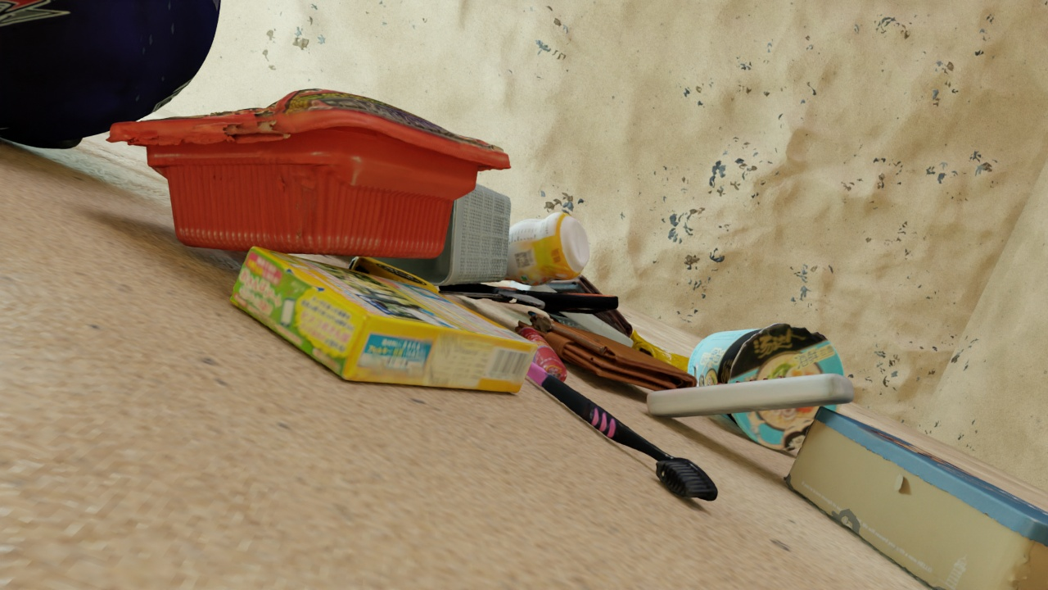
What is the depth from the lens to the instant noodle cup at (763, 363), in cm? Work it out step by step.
Edges: (697, 344), (816, 414)
Physical span across the line of sight ≈ 12.8 cm
Span in pixels = √((816 − 697)² + (414 − 344)²) = 138 px
Focal length ≈ 750 px
Distance from the camera = focal length × physical span ÷ span in pixels = 750 × 12.8 ÷ 138 = 69.6 cm
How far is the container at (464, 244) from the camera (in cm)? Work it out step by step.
Edges: (404, 270), (505, 195)
Physical span across the line of sight ≈ 10.7 cm
Span in pixels = √((505 − 404)² + (270 − 195)²) = 126 px
Distance from the camera = focal length × physical span ÷ span in pixels = 750 × 10.7 ÷ 126 = 63.7 cm
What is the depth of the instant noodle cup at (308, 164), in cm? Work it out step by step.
Edges: (106, 139), (510, 159)
Physical span across the line of sight ≈ 23.3 cm
Span in pixels = √((510 − 106)² + (159 − 139)²) = 404 px
Distance from the camera = focal length × physical span ÷ span in pixels = 750 × 23.3 ÷ 404 = 43.3 cm
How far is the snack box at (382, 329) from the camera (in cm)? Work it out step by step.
Edges: (230, 294), (527, 370)
Physical span across the line of sight ≈ 15.5 cm
Span in pixels = √((527 − 230)² + (370 − 294)²) = 307 px
Distance from the camera = focal length × physical span ÷ span in pixels = 750 × 15.5 ÷ 307 = 37.9 cm
